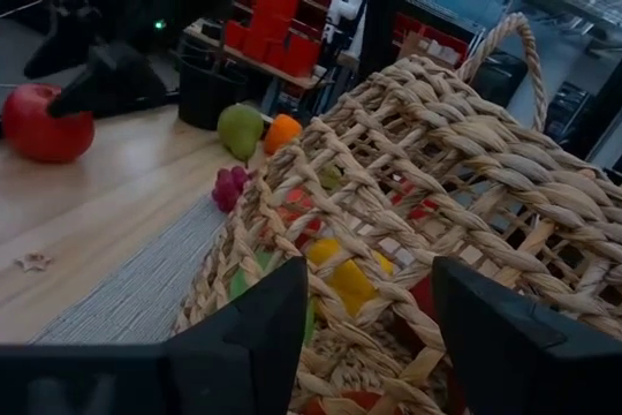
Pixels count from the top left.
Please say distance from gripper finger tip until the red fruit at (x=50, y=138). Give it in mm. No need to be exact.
Around 422 mm.
